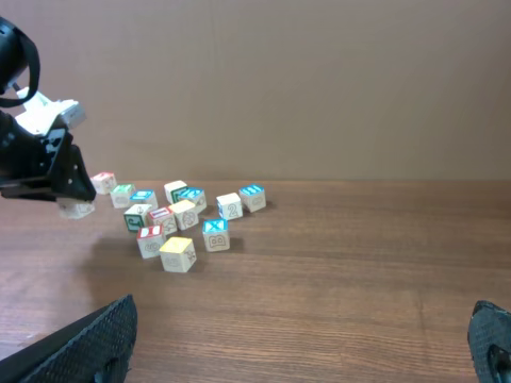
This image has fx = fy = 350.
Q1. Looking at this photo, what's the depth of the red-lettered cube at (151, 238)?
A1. Roughly 17.0 inches.

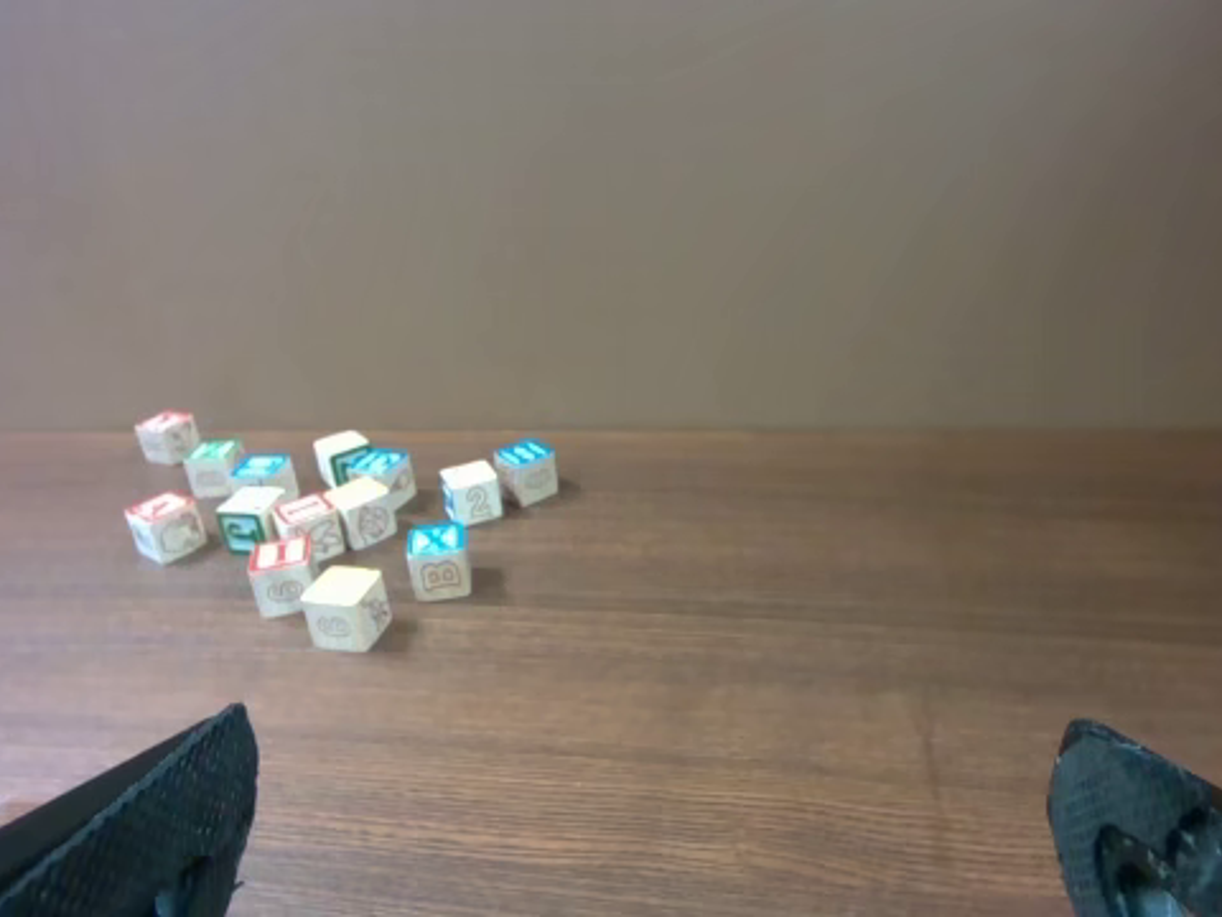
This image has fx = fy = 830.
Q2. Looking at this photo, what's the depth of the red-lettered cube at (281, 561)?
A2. Roughly 17.2 inches.

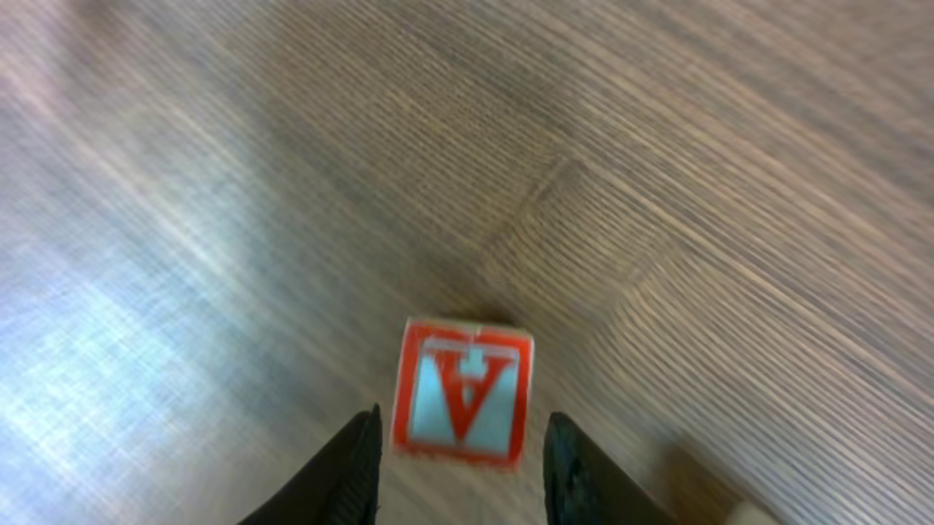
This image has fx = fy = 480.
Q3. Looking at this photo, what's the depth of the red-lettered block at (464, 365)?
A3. Roughly 4.2 inches.

